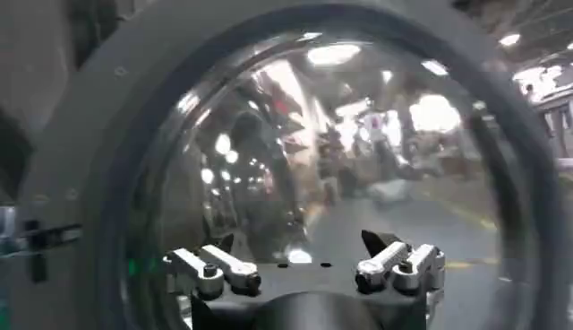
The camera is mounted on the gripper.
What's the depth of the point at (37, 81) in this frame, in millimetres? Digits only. 278
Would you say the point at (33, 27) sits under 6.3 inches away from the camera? no
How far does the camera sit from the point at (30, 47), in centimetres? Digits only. 28.4
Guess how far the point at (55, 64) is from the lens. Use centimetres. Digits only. 30.4
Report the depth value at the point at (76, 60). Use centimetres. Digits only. 33.3
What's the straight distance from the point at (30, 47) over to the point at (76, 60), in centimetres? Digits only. 5.0
